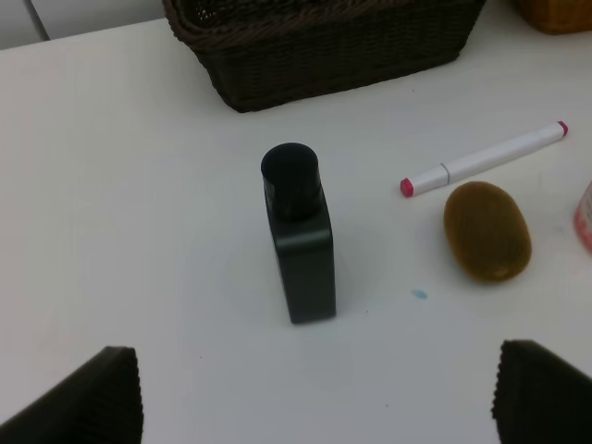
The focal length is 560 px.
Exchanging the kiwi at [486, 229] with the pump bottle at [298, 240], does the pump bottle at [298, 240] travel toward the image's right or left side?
Right

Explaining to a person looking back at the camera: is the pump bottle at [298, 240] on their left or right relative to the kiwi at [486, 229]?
Right

